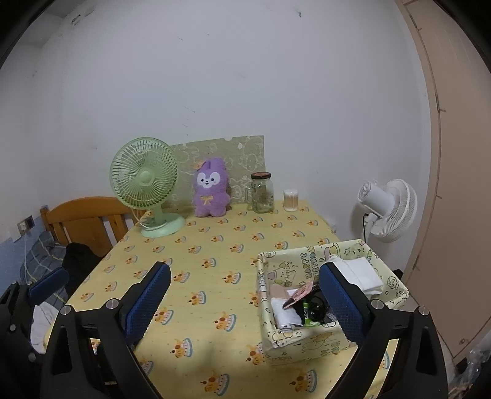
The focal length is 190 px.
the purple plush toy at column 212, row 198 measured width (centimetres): 12
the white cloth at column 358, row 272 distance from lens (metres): 0.22
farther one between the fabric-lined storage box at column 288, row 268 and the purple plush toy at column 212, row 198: purple plush toy
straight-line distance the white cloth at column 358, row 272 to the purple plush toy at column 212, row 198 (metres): 0.55
